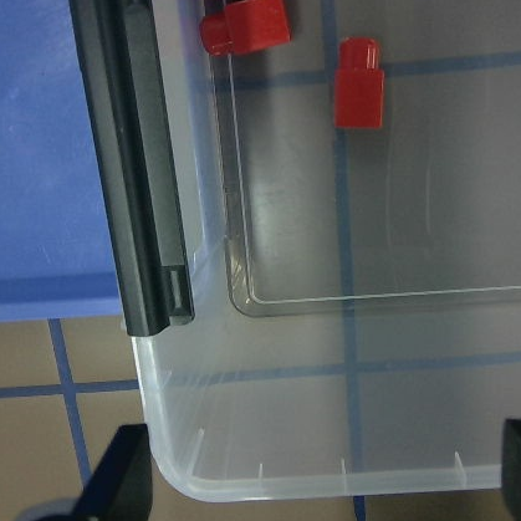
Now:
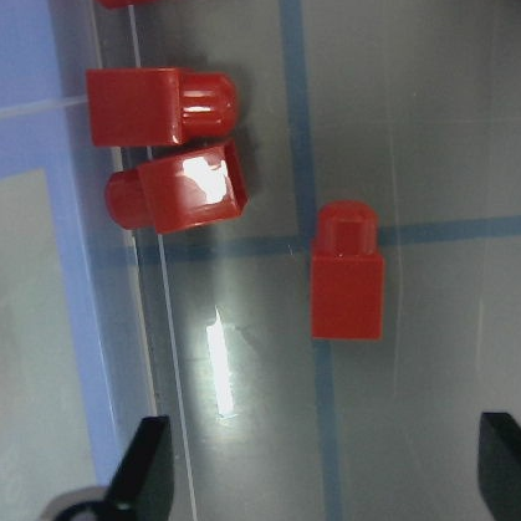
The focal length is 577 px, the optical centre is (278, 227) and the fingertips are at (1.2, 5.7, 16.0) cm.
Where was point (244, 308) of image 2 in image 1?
[286, 121]
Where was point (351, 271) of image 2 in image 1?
[362, 79]
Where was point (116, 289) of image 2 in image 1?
[201, 104]
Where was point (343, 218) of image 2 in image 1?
[357, 43]
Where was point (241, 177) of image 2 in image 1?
[289, 20]
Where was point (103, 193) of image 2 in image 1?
[197, 30]
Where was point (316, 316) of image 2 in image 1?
[338, 111]
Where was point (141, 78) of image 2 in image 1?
out of view
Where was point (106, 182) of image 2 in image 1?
[200, 22]
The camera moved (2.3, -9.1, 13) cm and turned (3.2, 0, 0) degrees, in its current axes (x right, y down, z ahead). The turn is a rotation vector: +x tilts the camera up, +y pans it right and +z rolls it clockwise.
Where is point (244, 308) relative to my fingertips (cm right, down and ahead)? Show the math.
Same point in image 1: (286, 121)
Lens distortion: small
Without the rotation = (286, 121) rotated by (-3.2, 0, 0) degrees = (286, 154)
Disparity in y = 154 - 308 = -154 px
Pixels from centre = 154 - 227 = -73 px
Depth = (focal length * move down - pixels from centre * move ahead) / disparity = (577 * (-9.1) - (-73) * 13) / (-154) = (-5250.7 - (-949)) / (-154) = -4301.7 / (-154) = 27.9 cm
Right of the camera = (x - centre x) * depth / focal length = (244 - 278) * 27.9 / 577 = -1.6 cm
Down from the camera = (y - centre y) * depth / focal length = (308 - 227) * 27.9 / 577 = 3.9 cm
Offset = (right, down, depth) - fingertips = (-1.6, 3.9, 27.9) - (1.2, 5.7, 16.0) = (-2.8, -1.8, 11.9) cm
Between the fingers? no
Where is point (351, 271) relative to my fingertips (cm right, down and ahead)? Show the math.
Same point in image 1: (362, 79)
Lens distortion: small
Without the rotation = (362, 79) rotated by (-3.2, 0, 0) degrees = (361, 113)
Disparity in y = 113 - 271 = -158 px
Pixels from centre = 113 - 227 = -114 px
Depth = (focal length * move down - pixels from centre * move ahead) / disparity = (577 * (-9.1) - (-114) * 13) / (-158) = (-5250.7 - (-1482)) / (-158) = -3768.7 / (-158) = 23.9 cm
Right of the camera = (x - centre x) * depth / focal length = (351 - 278) * 23.9 / 577 = 3.0 cm
Down from the camera = (y - centre y) * depth / focal length = (271 - 227) * 23.9 / 577 = 1.8 cm
Offset = (right, down, depth) - fingertips = (3.0, 1.8, 23.9) - (1.2, 5.7, 16.0) = (1.8, -3.9, 7.9) cm
Between the fingers? no
